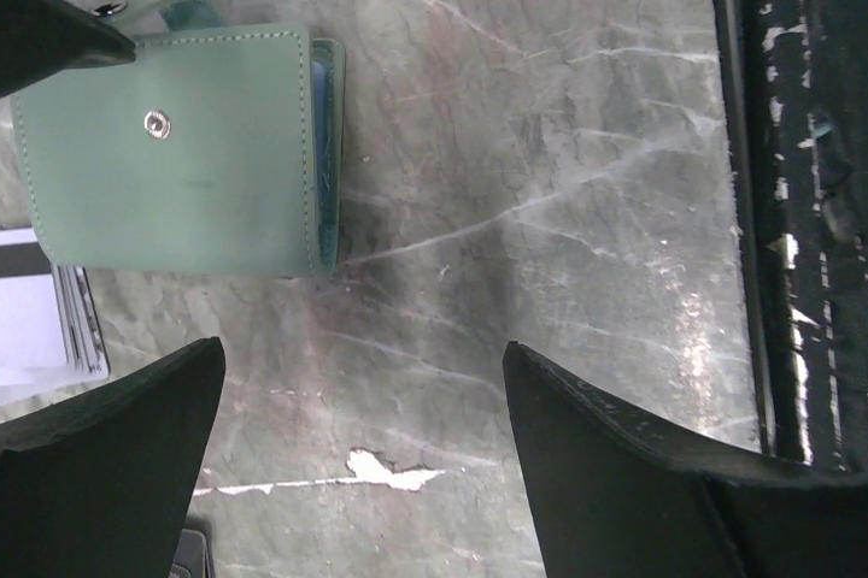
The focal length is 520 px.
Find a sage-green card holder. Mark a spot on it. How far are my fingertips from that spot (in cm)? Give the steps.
Where the fingertips would meet: at (361, 353), depth ~ 14.9 cm
Sage-green card holder: at (172, 174), depth ~ 16.5 cm
Forward = object depth - fingertip depth = 16.5 - 14.9 = 1.6 cm
Right of the fingertips ~ -6.1 cm
Down from the fingertips ~ -5.5 cm
Distance = sqrt(forward**2 + right**2 + down**2) = sqrt(1.6**2 + (-6.1)**2 + (-5.5)**2) = 8.4 cm
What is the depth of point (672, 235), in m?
0.16
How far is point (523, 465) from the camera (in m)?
0.13
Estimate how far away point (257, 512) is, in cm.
20.2
